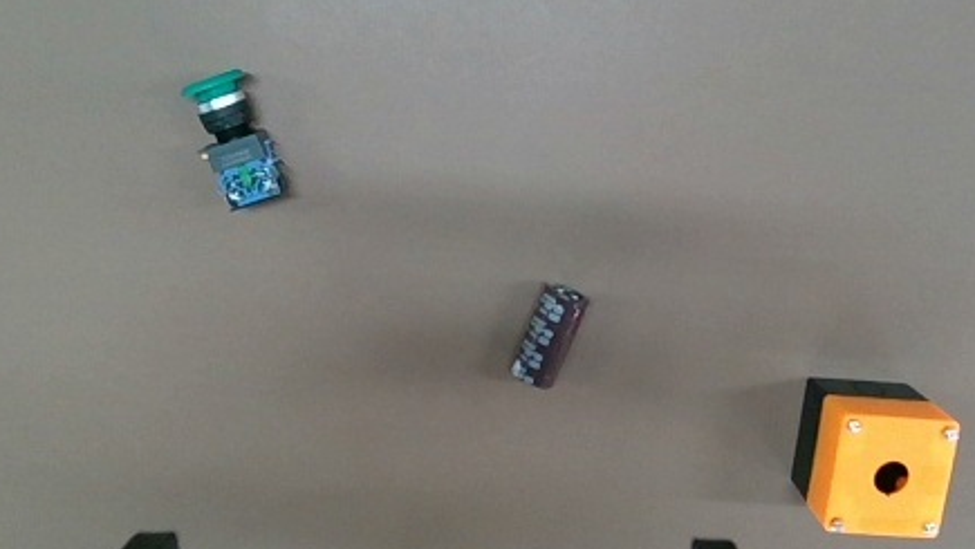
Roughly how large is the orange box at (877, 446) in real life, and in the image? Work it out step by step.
Physical size ≈ 9.4 cm
Opposite edges: (865, 534), (886, 386)
Size in pixels = √((886 - 865)² + (534 - 386)²) = 149 px
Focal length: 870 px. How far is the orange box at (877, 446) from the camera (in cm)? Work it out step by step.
Distance = focal length · physical size / size in pixels = 870 · 9.4 / 149 = 54.9 cm
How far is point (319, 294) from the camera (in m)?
0.559
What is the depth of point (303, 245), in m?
0.552
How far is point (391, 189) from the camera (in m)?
0.544
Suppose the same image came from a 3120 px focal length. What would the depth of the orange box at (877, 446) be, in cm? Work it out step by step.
Distance = focal length · physical size / size in pixels = 3120 · 9.4 / 149 = 196.8 cm
